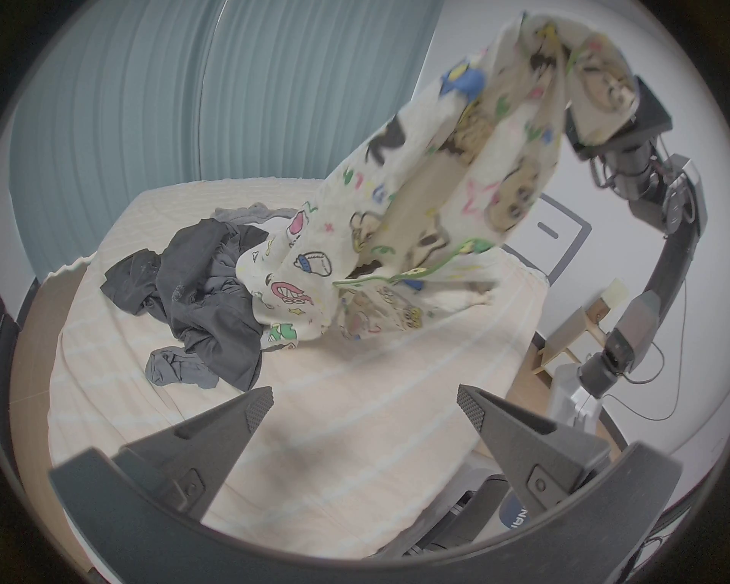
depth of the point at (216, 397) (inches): 8
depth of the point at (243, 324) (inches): 10
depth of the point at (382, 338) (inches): 14
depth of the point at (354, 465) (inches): 8
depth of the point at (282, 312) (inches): 10
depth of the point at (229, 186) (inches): 31
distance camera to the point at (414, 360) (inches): 14
